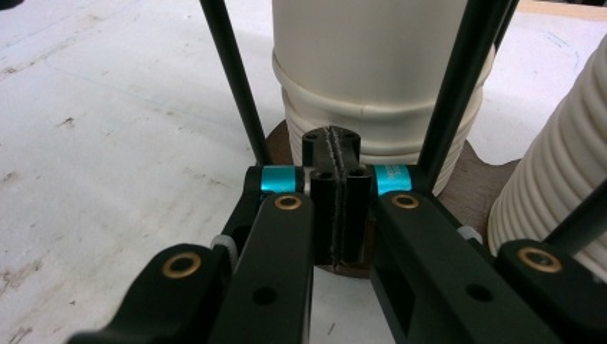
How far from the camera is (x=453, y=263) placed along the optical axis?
0.172 feet

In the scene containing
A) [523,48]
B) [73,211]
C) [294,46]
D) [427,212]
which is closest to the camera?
[427,212]

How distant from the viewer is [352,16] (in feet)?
0.24

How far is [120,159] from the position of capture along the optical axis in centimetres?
18.5

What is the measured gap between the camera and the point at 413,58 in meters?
0.08

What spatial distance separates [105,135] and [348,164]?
0.19m

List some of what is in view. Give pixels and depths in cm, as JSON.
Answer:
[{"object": "cup", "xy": [372, 93], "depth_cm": 8.8}]

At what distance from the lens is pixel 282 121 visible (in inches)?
6.96

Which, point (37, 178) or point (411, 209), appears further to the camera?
point (37, 178)

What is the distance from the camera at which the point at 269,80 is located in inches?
8.61

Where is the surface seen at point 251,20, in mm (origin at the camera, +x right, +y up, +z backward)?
(-47, 138, -283)

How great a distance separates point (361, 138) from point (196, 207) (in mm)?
100

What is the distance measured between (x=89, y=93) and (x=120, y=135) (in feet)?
0.22

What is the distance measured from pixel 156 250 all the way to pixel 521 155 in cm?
18.7

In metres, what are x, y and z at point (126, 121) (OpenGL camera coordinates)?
(-0.119, 0.035, -0.208)

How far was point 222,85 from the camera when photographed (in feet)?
0.73

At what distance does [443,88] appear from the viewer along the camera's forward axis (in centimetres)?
6.7

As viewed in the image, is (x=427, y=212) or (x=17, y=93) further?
(x=17, y=93)
